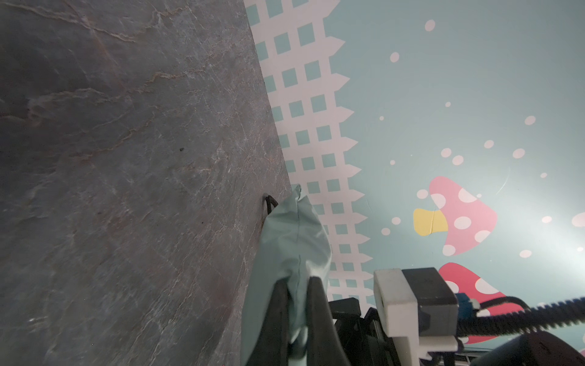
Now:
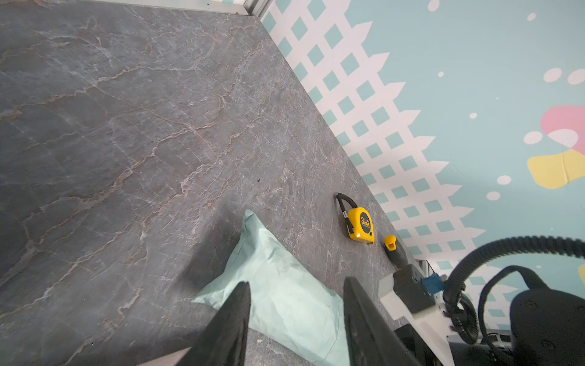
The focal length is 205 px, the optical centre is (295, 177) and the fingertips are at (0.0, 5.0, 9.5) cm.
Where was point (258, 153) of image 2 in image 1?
[191, 115]
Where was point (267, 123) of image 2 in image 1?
[212, 84]
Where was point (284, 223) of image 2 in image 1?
[201, 214]
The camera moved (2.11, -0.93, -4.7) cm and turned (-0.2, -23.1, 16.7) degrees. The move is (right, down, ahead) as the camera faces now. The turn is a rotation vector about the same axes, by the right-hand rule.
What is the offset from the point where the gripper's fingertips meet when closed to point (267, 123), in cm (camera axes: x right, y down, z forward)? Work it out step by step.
Match in image 1: (212, 84)
Lens distortion: small
Without the rotation = (212, 84) rotated by (0.2, 23.1, -16.7) degrees = (277, 106)
Parallax in y = 106 - 123 = -17 px
Pixels from centre = 106 - 177 = -71 px
Depth = (focal length * move down - pixels from centre * move ahead) / parallax = (205 * (-0.93) - (-71) * (-4.7)) / (-17) = (-190.65 - 333.7) / (-17) = -524.35 / (-17) = 30.8 cm
Right of the camera ≈ -4.1 cm
Down from the camera ≈ -7.7 cm
From the fingertips = (right, down, depth) - fingertips = (-4.1, -7.7, 30.8) - (0.0, 5.0, 9.5) = (-4.1, -12.7, 21.3) cm
If I closed now, would that point be between the fingertips? no
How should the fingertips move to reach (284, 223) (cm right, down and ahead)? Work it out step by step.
Match in image 1: (201, 214)
Lens distortion: small
Without the rotation = (201, 214) rotated by (0.2, 23.1, -16.7) degrees = (301, 222)
Parallax in x = 301 - 284 = 17 px
Pixels from centre = 301 - 295 = 6 px
Depth = (focal length * move right - pixels from centre * move ahead) / parallax = (205 * 2.11 - 6 * (-4.7)) / 17 = (432.55 - (-28.2)) / 17 = 460.75 / 17 = 27.1 cm
Right of the camera ≈ -1.5 cm
Down from the camera ≈ 5.6 cm
From the fingertips = (right, down, depth) - fingertips = (-1.5, 5.6, 27.1) - (0.0, 5.0, 9.5) = (-1.5, 0.6, 17.6) cm
If I closed now, would that point be between the fingertips? no
